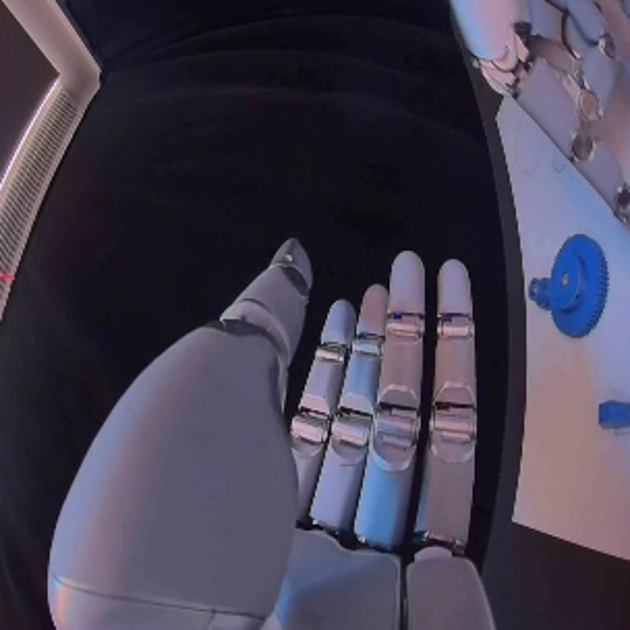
Could you figure out which of pixel (320, 119) and pixel (191, 311) is farther away?
(a) pixel (320, 119)
(b) pixel (191, 311)

a

From this vantage point, how far off is pixel (115, 361)?
(a) 83.3 cm
(b) 58.3 cm

b

What is the distance between the camera and pixel (270, 92)?
(a) 82.5 cm
(b) 55.6 cm
(c) 122.6 cm
(d) 37.4 cm

a

How far are pixel (115, 361) and pixel (191, 311) from each other?
(a) 23.6 cm
(b) 159.5 cm
(c) 84.4 cm
(d) 44.6 cm

a

